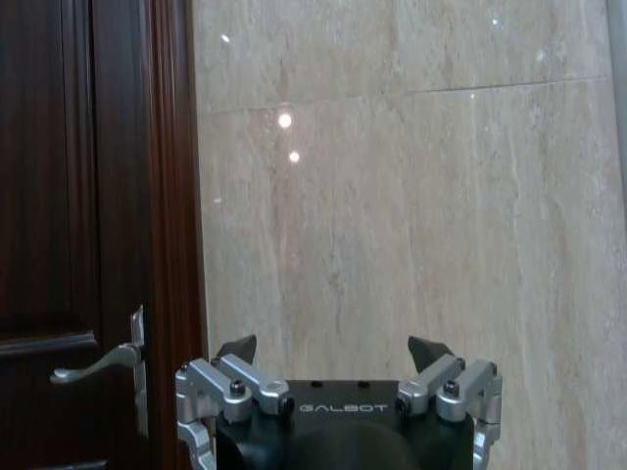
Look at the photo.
Prompt: Give the depth of the point at (x=371, y=102) relative to the camera. No need to be exact.
Response: 37cm

Prompt: Say whether the point at (x=217, y=95) sits closer to the lens than the point at (x=40, y=323) does. Yes or no?
Response: yes

Prompt: What depth does the camera see the point at (x=592, y=291) at? No need to be exact.
Response: 35cm

Prompt: I wonder if the point at (x=120, y=329) is further away from the camera than the point at (x=604, y=165). Yes or no?
Response: yes

Prompt: how far is the point at (x=604, y=165) from the point at (x=40, y=323) in real life
No need to be exact.
Response: 76cm

Prompt: From where this photo was taken, how far away is the point at (x=35, y=144)? No need to be exact.
Response: 46cm

Prompt: What's the distance between the point at (x=371, y=102) and the point at (x=592, y=291)? No need to be exact.
Response: 29cm

